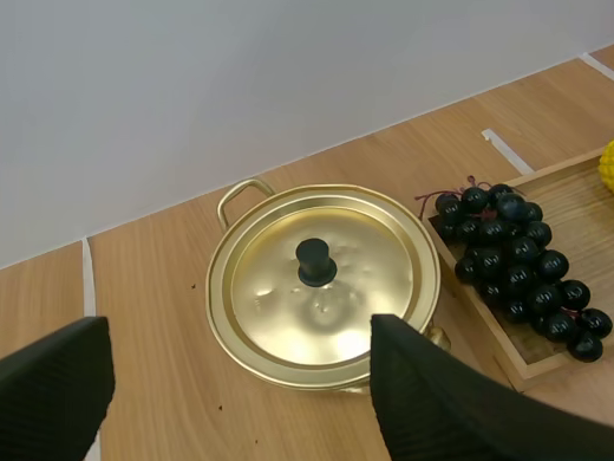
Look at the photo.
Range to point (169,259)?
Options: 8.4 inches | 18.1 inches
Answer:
18.1 inches
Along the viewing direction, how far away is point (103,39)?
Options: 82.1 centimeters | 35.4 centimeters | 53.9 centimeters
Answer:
35.4 centimeters
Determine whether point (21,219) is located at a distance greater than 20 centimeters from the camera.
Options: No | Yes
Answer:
Yes
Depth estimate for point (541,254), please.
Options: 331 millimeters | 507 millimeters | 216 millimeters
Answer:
331 millimeters
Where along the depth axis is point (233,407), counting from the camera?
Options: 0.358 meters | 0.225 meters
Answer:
0.358 meters
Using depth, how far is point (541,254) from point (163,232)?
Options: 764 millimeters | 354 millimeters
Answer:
354 millimeters
